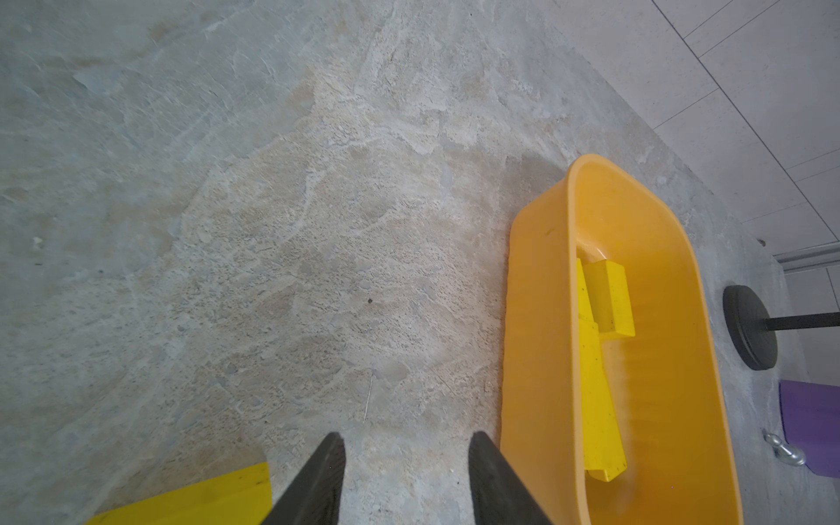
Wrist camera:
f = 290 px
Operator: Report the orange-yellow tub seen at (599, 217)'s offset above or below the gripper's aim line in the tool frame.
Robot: Up: 1.3 centimeters.
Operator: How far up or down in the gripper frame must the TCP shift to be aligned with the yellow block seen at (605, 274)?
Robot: Down: 2.2 centimeters.
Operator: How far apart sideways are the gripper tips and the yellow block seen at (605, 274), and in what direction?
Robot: Right: 16.3 centimeters.
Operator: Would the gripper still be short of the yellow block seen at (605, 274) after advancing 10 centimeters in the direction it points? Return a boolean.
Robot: True
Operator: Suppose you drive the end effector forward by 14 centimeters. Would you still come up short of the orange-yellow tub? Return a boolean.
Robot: True
